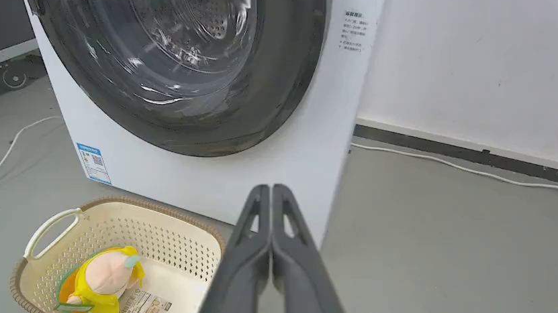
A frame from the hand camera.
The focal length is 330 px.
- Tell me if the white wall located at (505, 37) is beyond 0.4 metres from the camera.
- Yes.
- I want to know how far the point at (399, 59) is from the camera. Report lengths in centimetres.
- It's roughly 96.7 centimetres from the lens.
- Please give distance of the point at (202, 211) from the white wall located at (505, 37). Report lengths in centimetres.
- About 86.5 centimetres, straight-line.
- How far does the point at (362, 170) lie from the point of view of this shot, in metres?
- Maybe 0.994 metres.
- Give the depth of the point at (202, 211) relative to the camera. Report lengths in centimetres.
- It's 73.6 centimetres away.
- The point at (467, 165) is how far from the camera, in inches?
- The camera is 40.9 inches from the point at (467, 165).
